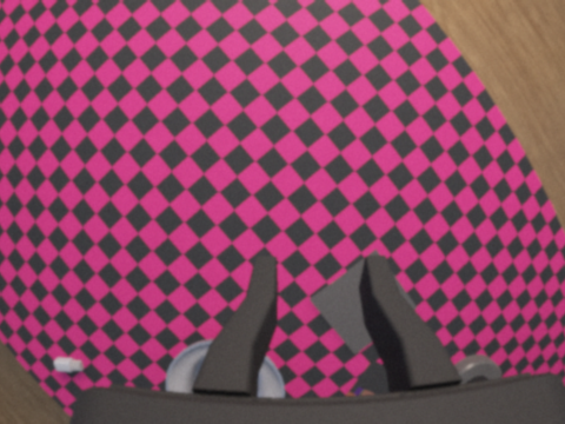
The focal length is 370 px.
The spot at pixel 496,243 from the plug seen at 68,364, distance in millimetres? A rough figure will do.
543 millimetres
From where this photo was taken, how far away is the plug seen at 68,364 in millimetres? A rough figure will do.
Depth: 374 millimetres.
Compute the depth of the tile seen at 347,306 in camera coordinates. In millimetres, please. A rough figure will do.
389 millimetres.
Distance of the spot at pixel 447,1 from the lens in millimetres? A rough figure will do.
1151 millimetres or so.
How far is the spot at pixel 390,198 from where the picture was taken in millimetres? A rough figure will do.
Depth: 379 millimetres.
How far does the camera sit from the spot at pixel 32,259 in millimetres? A rough figure will do.
Its depth is about 370 millimetres.
What distance separates the spot at pixel 390,198 from the tile seen at 347,306 in millimetres? A rough figure will do.
Estimated: 126 millimetres.
